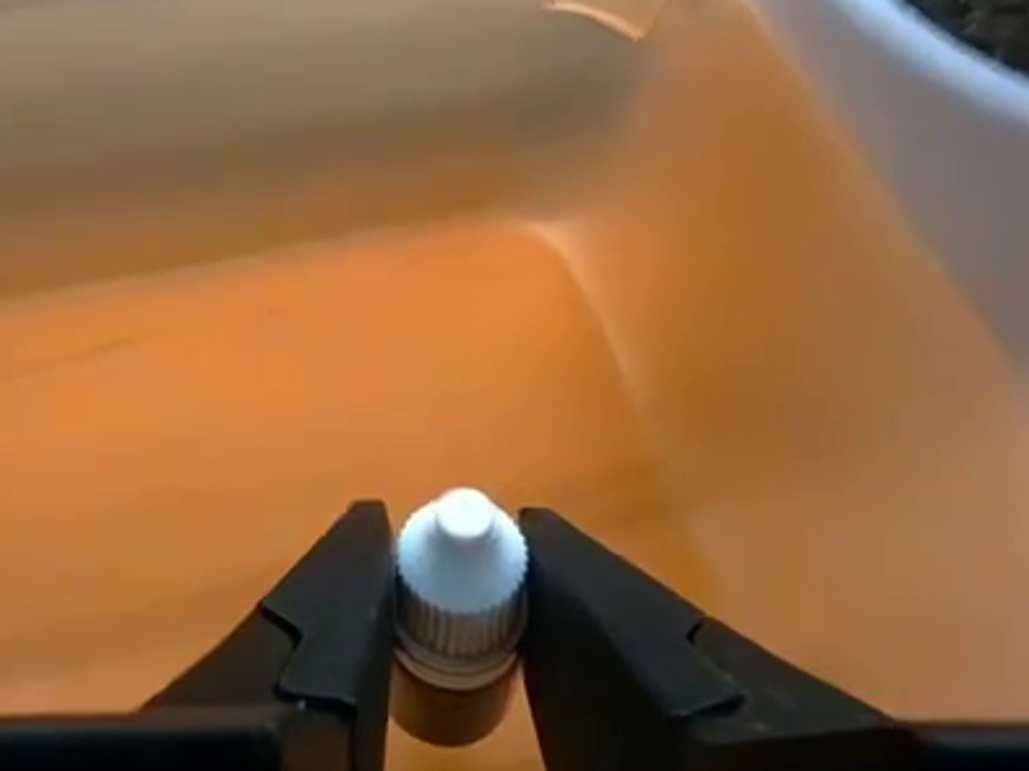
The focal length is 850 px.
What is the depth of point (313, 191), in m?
0.176
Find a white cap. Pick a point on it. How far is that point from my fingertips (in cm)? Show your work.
Where the fingertips would meet: at (472, 553), depth ≈ 11.0 cm
White cap: at (459, 610), depth ≈ 8.8 cm
Ahead = object depth - fingertip depth = 8.8 - 11.0 = -2.2 cm
Right of the fingertips ≈ -0.3 cm
Down from the fingertips ≈ 0.2 cm
Distance = √(ahead² + right² + down²) = √((-2.2)² + (-0.3)² + 0.2²) = 2.2 cm
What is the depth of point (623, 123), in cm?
16.6
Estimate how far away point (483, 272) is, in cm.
17.5
